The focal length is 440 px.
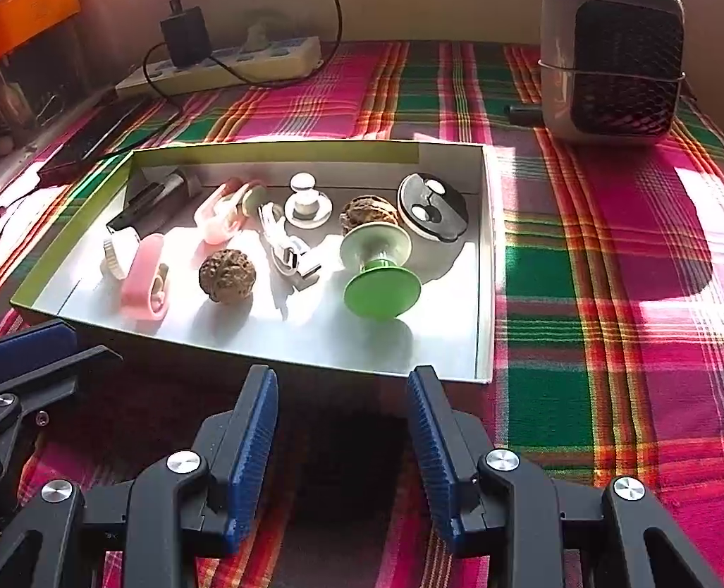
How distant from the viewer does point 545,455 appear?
0.494 feet

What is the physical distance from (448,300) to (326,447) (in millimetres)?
88

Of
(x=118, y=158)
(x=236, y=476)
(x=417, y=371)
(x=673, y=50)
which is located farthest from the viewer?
(x=118, y=158)

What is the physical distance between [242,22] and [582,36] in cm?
44.3

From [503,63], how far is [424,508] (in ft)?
1.438

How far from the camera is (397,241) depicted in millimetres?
196

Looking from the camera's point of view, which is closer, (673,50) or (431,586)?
(431,586)

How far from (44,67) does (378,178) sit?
0.554 m

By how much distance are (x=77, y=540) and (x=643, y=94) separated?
358 mm

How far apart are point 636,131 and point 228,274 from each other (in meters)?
0.295

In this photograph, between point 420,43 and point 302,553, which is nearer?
point 302,553

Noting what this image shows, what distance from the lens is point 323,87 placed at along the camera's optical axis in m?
0.387

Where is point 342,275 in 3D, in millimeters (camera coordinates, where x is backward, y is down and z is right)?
(-220, -9, -10)

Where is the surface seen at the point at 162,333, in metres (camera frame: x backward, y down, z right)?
(-0.205, 0.021, -0.102)

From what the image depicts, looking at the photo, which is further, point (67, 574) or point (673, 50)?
point (673, 50)

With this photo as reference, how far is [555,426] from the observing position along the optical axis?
15.8 cm

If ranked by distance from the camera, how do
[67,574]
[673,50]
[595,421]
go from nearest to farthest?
[67,574], [595,421], [673,50]

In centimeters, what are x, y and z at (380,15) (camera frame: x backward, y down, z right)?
(-45.3, -34.1, 2.7)

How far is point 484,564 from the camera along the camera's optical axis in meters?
0.127

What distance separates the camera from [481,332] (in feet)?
0.590

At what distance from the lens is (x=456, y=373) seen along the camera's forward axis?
178mm

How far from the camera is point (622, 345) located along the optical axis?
176 millimetres

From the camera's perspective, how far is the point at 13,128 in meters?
0.425
